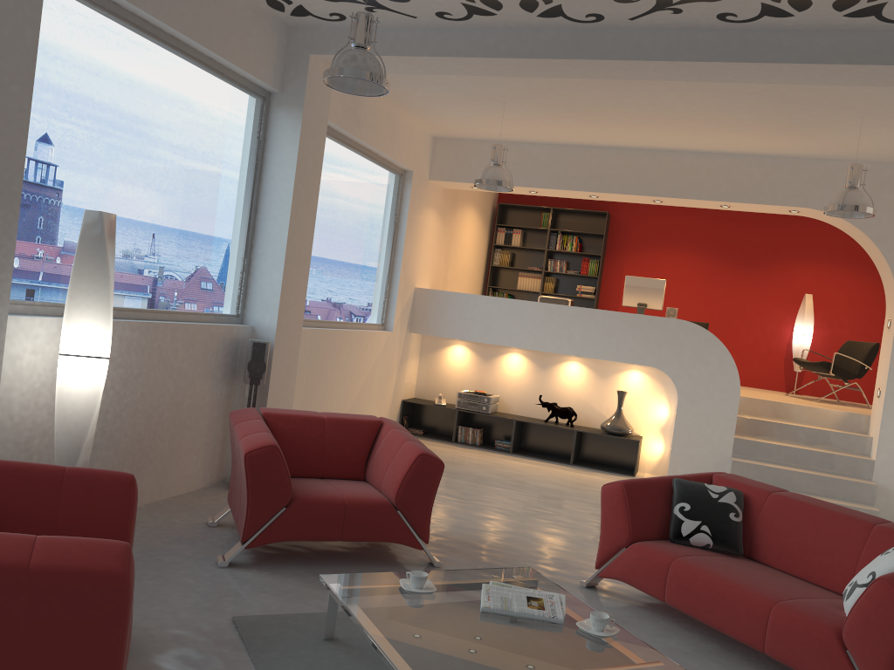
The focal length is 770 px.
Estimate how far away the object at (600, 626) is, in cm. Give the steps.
Edges: (577, 620), (619, 629)
Real size ≈ 17.2 cm
Apparent size = √((619 - 577)² + (629 - 620)²) = 43 px
Distance from the camera = focal length · real size / apparent size = 770 · 17.2 / 43 = 308.0 cm
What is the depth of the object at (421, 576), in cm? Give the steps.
Edges: (400, 585), (434, 585)
Real size ≈ 15.0 cm
Apparent size = 434 - 400 = 34 px
Distance from the camera = focal length · real size / apparent size = 770 · 15.0 / 34 = 339.7 cm
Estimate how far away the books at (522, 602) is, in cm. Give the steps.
Edges: (481, 595), (565, 608)
Real size ≈ 36.5 cm
Apparent size = √((565 - 481)² + (608 - 595)²) = 85 px
Distance from the camera = focal length · real size / apparent size = 770 · 36.5 / 85 = 330.6 cm
